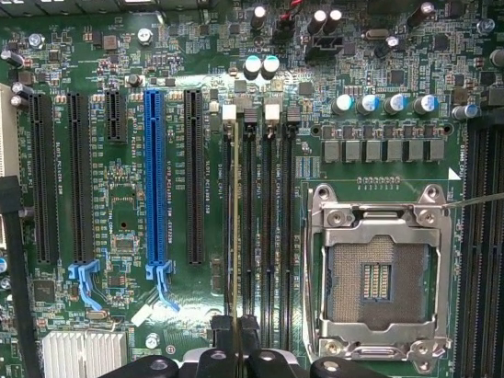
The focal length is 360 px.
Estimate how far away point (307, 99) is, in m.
0.186
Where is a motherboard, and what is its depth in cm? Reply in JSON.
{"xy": [155, 161], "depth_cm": 18.8}
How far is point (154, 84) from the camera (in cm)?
19.0
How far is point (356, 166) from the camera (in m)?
0.187
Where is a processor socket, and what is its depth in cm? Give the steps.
Location: (376, 257)
Opposite edges: (376, 359), (377, 203)
Apparent size = √((377 - 376)² + (359 - 203)²) = 156 px
Actual size ≈ 8.4 cm
Distance from the camera = focal length × actual size / apparent size = 360 × 8.4 / 156 = 19.4 cm
